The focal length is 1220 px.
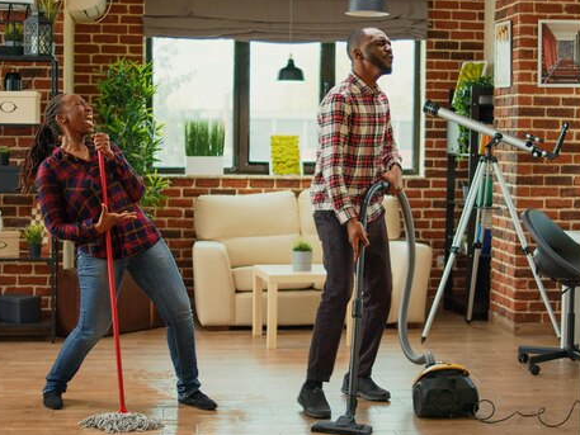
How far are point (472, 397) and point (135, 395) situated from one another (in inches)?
66.7

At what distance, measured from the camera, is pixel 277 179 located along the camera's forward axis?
9.06 meters

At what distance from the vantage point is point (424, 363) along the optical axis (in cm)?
584

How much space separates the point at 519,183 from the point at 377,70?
2661mm

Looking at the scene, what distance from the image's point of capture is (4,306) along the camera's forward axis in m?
7.78

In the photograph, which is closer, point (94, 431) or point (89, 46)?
point (94, 431)

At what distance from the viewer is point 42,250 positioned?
7.92 metres

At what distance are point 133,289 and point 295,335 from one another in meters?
1.11

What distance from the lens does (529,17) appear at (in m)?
7.92

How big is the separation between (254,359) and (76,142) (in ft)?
6.71

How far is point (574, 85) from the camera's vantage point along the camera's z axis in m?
7.96

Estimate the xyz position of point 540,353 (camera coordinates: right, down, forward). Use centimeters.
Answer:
(143, 78, 695)

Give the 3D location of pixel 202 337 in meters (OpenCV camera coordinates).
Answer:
(-0.56, 0.78, 7.83)

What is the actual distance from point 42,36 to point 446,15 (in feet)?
10.4

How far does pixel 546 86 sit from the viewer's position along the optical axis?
7.93m

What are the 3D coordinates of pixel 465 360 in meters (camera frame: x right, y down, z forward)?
(1.02, 0.83, 7.06)

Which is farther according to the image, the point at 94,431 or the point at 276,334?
the point at 276,334

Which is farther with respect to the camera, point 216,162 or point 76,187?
point 216,162

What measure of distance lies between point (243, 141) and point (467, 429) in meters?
4.25

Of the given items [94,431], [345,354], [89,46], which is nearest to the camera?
[94,431]

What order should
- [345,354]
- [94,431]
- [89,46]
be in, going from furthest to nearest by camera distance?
[89,46] > [345,354] > [94,431]

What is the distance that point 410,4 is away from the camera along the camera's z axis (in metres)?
9.09

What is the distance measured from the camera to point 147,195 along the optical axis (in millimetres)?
8321
